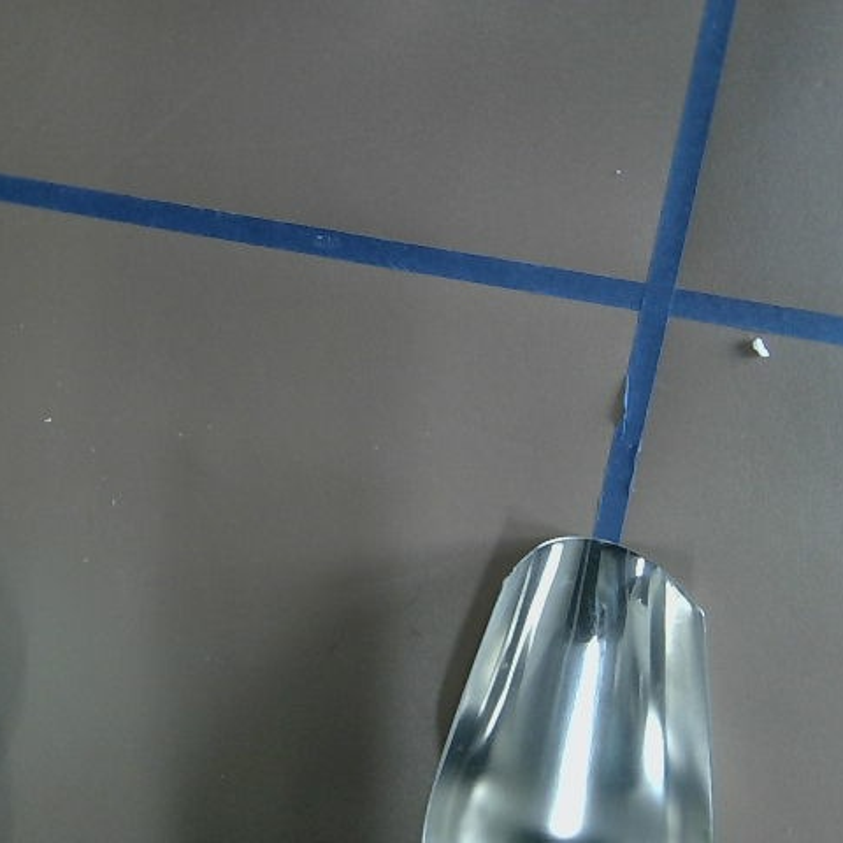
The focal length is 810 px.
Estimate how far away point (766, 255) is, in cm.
28.3
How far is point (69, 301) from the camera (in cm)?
30.4
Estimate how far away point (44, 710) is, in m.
0.321
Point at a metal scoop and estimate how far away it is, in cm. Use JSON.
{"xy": [576, 742], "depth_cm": 27.5}
